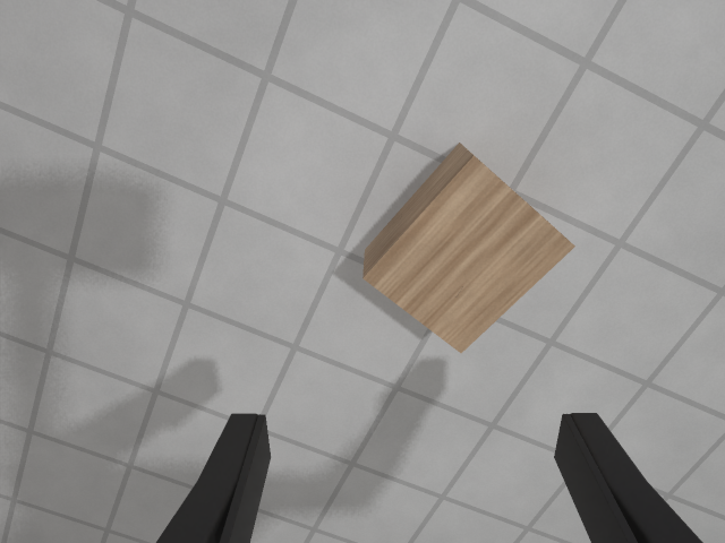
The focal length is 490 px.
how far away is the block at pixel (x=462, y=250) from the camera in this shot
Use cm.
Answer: 16.3 centimeters
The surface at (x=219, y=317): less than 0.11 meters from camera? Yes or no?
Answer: no
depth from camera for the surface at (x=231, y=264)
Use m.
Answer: 0.198 meters
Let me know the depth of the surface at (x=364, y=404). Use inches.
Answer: 8.8 inches
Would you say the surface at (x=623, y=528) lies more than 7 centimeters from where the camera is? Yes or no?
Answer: yes
